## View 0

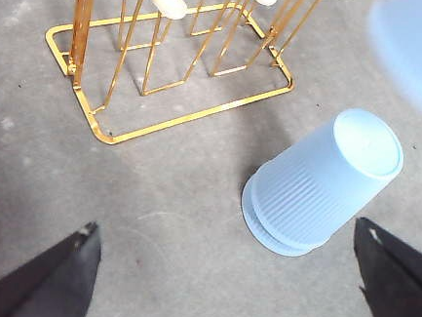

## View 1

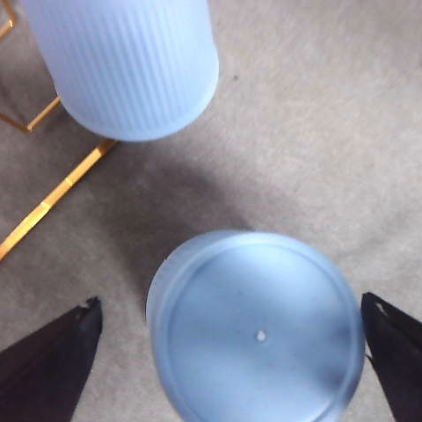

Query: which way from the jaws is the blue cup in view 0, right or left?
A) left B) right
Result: B) right
